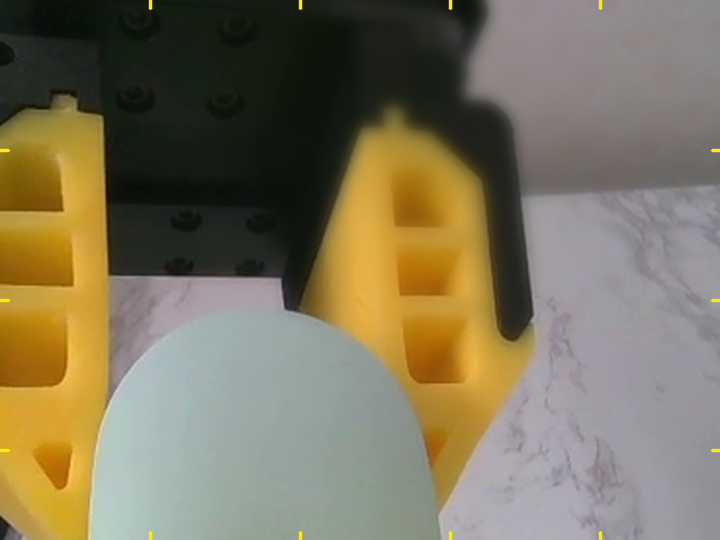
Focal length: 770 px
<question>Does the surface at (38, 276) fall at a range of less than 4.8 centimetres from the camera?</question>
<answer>No</answer>
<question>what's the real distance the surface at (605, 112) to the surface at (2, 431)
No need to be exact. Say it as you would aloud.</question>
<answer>Seventy-four centimetres</answer>
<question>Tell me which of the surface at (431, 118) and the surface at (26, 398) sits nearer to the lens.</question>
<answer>The surface at (26, 398)</answer>
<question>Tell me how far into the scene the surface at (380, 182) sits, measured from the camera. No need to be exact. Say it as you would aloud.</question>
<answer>Twelve centimetres</answer>
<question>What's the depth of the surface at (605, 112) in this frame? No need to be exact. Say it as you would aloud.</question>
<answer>Seventy-six centimetres</answer>
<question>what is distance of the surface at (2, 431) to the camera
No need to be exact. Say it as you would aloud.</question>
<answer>Nine centimetres</answer>
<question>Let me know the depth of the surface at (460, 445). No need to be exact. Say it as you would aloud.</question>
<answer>Eleven centimetres</answer>
